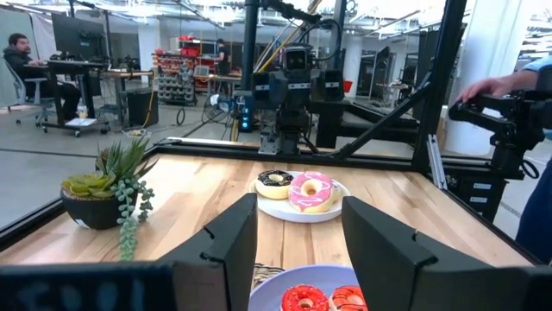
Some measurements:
Input: Along the tool's pointing axis, how far past the tip is the pink donut seen at 310,190, in centimeters? Digits only.
Output: 39.2
Input: State whether the pink donut seen at 310,190 appears left or right of the gripper.
Output: right
